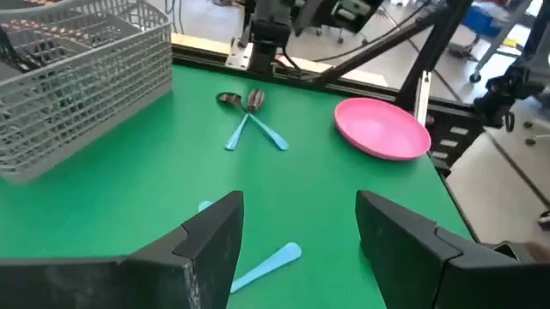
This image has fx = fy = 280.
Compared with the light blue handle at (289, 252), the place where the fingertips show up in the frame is higher.
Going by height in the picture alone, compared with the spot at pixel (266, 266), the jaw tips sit higher.
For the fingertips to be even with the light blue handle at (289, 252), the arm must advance 188 mm.
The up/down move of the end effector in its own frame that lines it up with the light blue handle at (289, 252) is 175 mm down.
